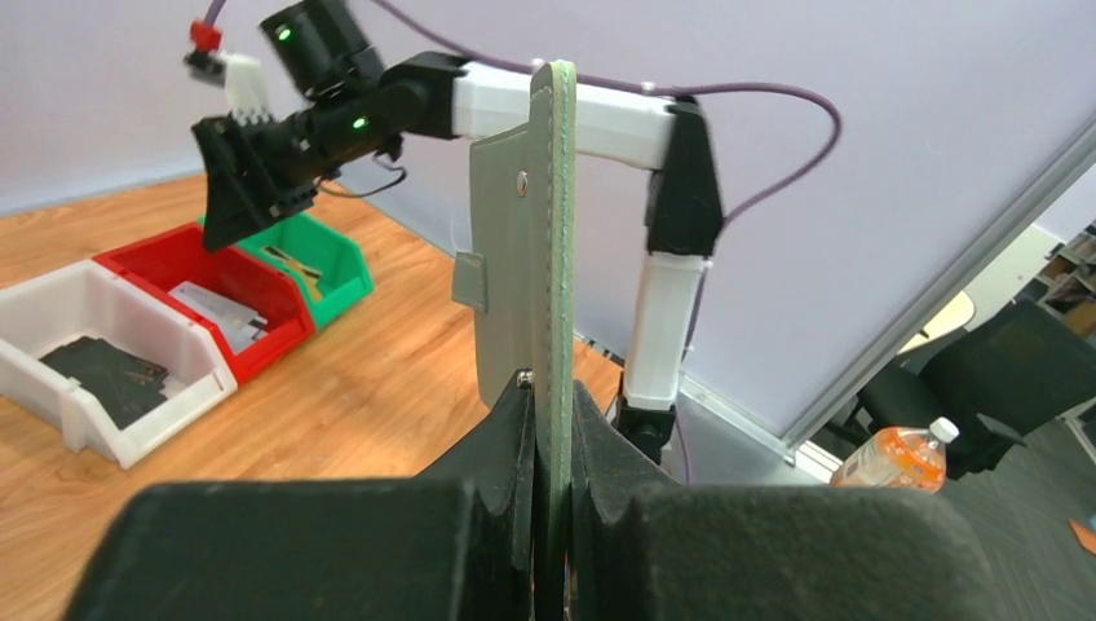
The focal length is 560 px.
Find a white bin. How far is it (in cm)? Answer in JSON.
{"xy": [78, 303], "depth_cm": 53.3}
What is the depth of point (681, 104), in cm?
45.6
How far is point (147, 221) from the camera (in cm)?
71.3
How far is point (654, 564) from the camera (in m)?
0.03
